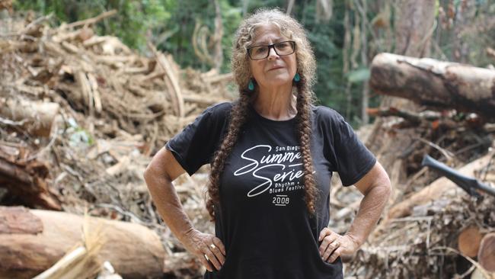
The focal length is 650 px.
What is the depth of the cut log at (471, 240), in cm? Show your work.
Edge pixels: (470, 226), (470, 257)
True size: about 23.6 cm
Apparent size = 257 - 226 = 31 px
Distance from the camera = focal length * true size / apparent size = 650 * 23.6 / 31 = 494.8 cm
